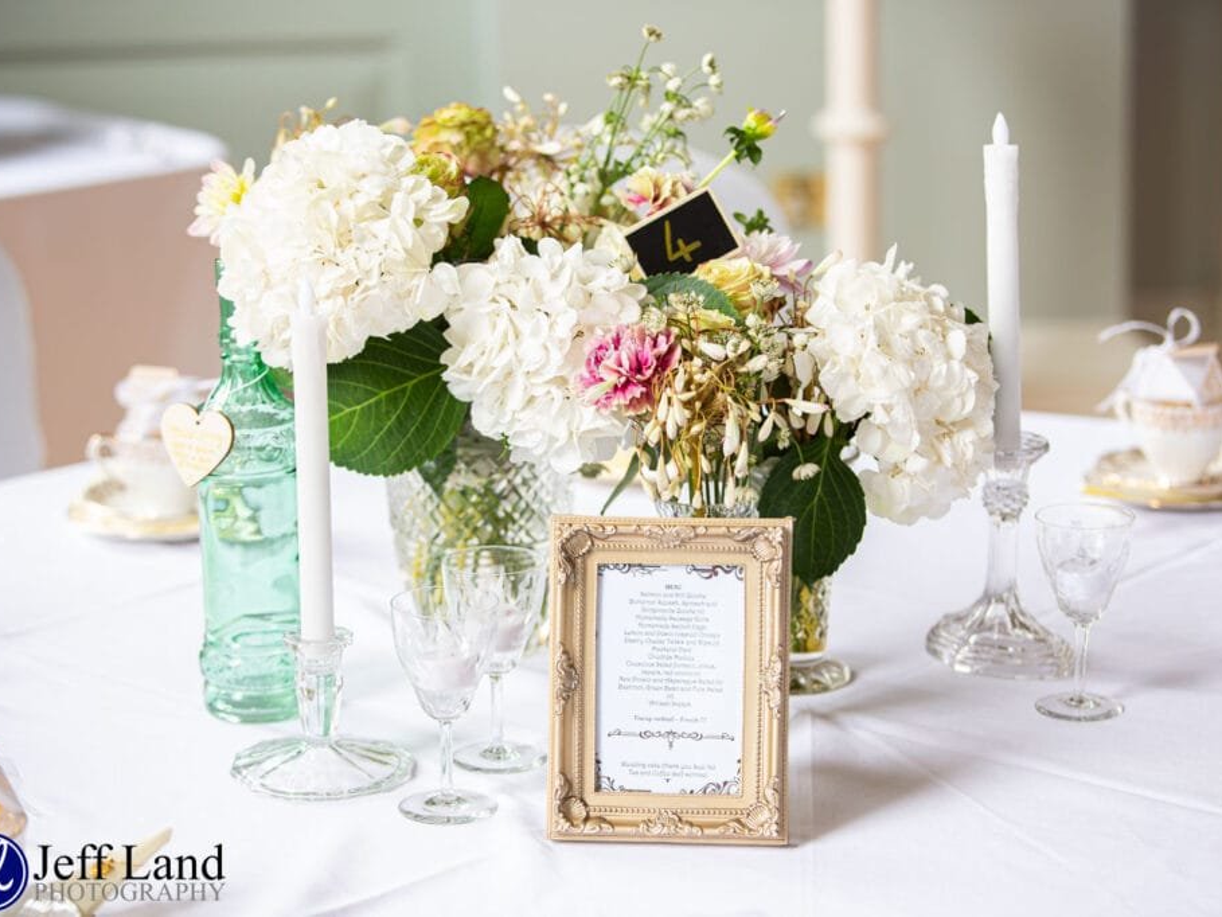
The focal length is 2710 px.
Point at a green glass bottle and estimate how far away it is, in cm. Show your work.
Pixel: (248, 547)
Endpoints: (219, 262), (248, 721)
Size in the image = √((248 − 219)² + (721 − 262)²) = 460 px
True size ≈ 28.7 cm
Distance = focal length × true size / size in the image = 2710 × 28.7 / 460 = 169.1 cm
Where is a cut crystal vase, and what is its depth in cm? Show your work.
Pixel: (471, 506)
Endpoints: (391, 525), (570, 480)
Size in the image = √((570 − 391)² + (525 − 480)²) = 185 px
True size ≈ 11.9 cm
Distance = focal length × true size / size in the image = 2710 × 11.9 / 185 = 174.3 cm
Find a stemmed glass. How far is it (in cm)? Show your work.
Pixel: (442, 685)
Endpoints: (437, 585), (451, 822)
Size in the image = √((451 − 437)² + (822 − 585)²) = 237 px
True size ≈ 13.3 cm
Distance = focal length × true size / size in the image = 2710 × 13.3 / 237 = 152.1 cm
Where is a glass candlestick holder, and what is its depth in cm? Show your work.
Pixel: (1002, 604)
Endpoints: (995, 675), (1026, 433)
Size in the image = √((1026 − 995)² + (675 − 433)²) = 244 px
True size ≈ 16.0 cm
Distance = focal length × true size / size in the image = 2710 × 16.0 / 244 = 177.7 cm
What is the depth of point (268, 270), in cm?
161.4
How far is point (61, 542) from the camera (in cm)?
208.4
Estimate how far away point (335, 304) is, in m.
1.588
